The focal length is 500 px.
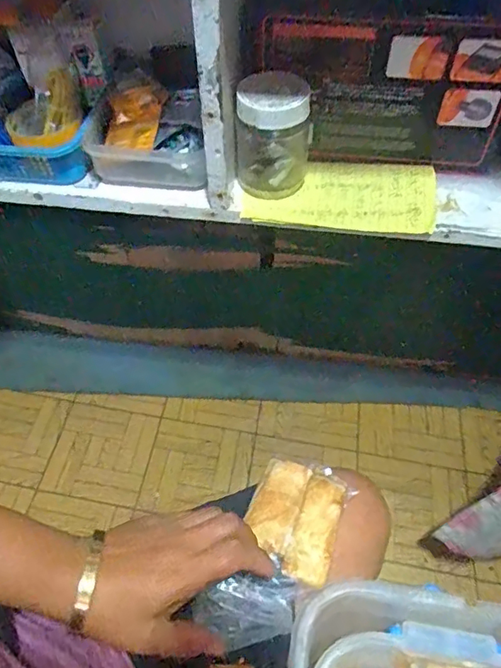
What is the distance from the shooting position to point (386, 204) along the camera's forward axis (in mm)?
520

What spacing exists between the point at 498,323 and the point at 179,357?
28.51 inches

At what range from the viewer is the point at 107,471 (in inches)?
39.98

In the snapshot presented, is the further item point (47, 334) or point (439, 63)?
point (47, 334)

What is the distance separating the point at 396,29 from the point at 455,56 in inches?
2.43

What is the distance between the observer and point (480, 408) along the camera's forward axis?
3.640 feet

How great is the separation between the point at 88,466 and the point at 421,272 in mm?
810

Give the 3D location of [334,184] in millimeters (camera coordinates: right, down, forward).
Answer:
(93, -165, 549)

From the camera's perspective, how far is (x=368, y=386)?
3.910 ft

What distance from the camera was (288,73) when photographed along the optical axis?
48.7cm

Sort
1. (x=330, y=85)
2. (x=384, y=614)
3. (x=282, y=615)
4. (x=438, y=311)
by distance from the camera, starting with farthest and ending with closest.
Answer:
1. (x=438, y=311)
2. (x=330, y=85)
3. (x=384, y=614)
4. (x=282, y=615)

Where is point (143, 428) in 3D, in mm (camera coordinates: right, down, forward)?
(-235, 207, 1087)

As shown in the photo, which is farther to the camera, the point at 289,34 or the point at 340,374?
the point at 340,374

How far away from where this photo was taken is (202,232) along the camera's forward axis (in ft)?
3.023

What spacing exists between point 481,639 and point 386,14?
21.80 inches

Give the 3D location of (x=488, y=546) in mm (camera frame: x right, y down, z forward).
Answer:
(363, 324, 760)

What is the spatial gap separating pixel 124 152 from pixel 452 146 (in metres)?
0.348

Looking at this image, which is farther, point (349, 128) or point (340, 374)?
point (340, 374)

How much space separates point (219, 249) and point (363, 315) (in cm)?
38.2

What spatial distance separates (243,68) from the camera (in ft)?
1.577

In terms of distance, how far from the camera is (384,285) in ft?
3.606

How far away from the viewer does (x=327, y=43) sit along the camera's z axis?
1.521ft

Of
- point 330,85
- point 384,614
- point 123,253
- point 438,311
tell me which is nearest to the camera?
point 384,614
